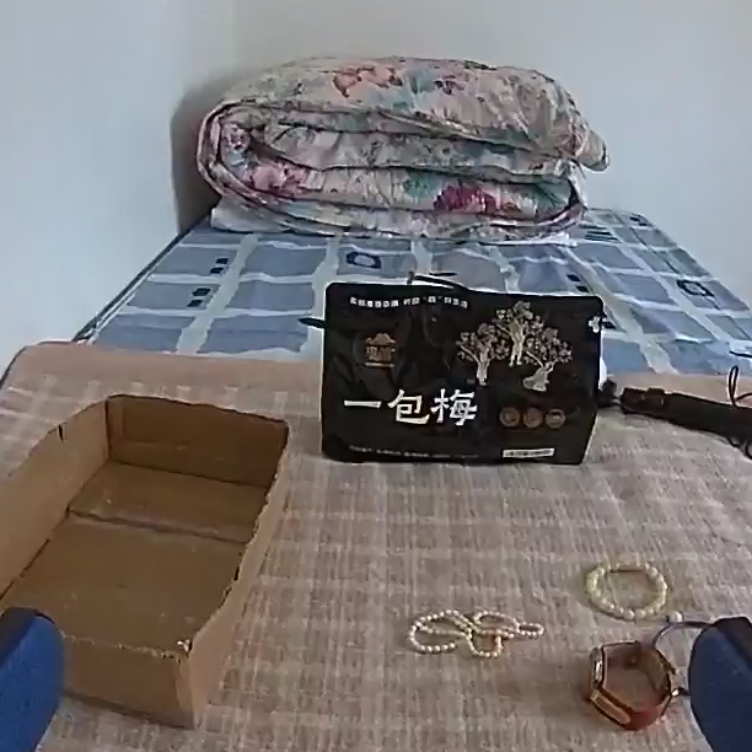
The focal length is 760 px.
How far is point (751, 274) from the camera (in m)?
1.864
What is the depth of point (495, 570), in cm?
51.7
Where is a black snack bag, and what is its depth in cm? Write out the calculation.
Pixel: (430, 368)
Edge pixels: (323, 370), (599, 375)
Span in the image = sqrt((599 - 323)**2 + (375 - 370)**2) = 276 px
Actual span ~ 23.3 cm
Depth = focal length * actual span / span in the image = 760 * 23.3 / 276 = 64.2 cm
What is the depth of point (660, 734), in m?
0.383
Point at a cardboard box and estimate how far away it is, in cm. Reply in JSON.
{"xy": [130, 528], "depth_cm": 52.5}
